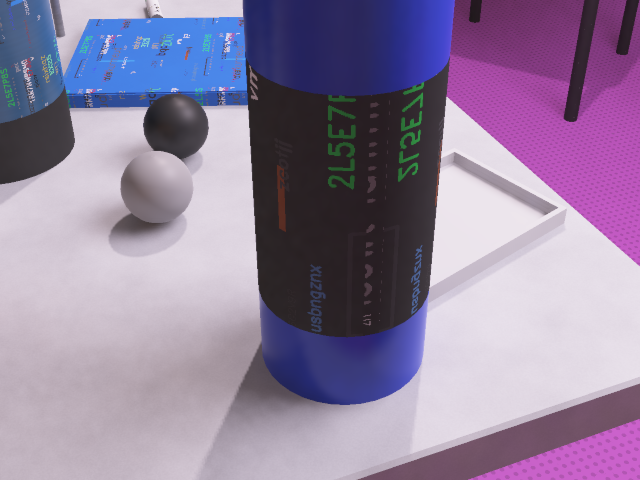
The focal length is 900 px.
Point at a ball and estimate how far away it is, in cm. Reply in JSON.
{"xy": [156, 187], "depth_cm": 47.9}
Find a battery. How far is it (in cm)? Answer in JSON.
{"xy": [153, 9], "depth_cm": 72.8}
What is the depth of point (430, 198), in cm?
35.2
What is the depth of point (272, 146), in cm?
33.0
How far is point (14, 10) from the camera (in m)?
0.490
